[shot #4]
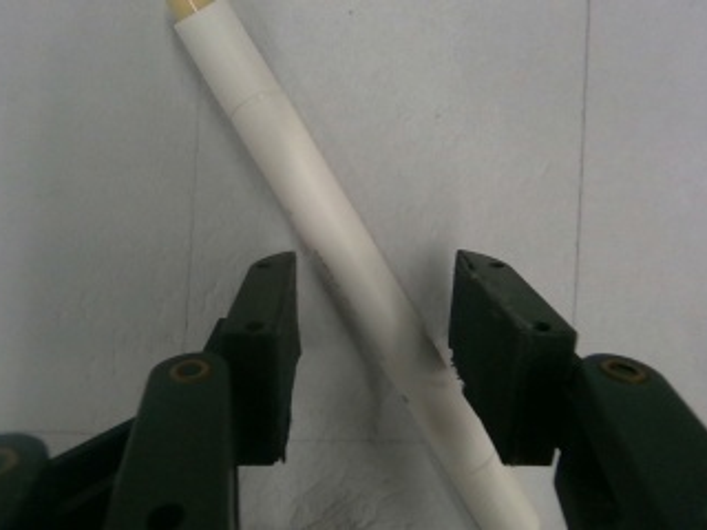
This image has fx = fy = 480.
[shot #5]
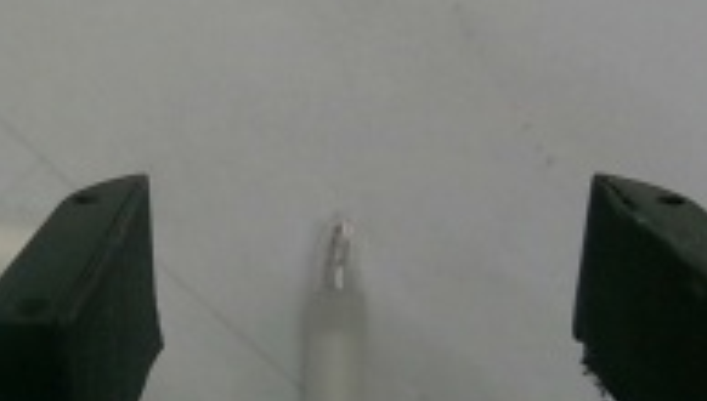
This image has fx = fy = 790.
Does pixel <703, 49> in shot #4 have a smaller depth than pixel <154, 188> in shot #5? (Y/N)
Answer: Y
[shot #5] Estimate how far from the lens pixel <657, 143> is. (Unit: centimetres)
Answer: about 17.8 cm
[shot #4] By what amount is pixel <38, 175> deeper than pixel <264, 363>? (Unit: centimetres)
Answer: about 3.4 cm
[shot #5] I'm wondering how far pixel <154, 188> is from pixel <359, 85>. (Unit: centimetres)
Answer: about 5.0 cm
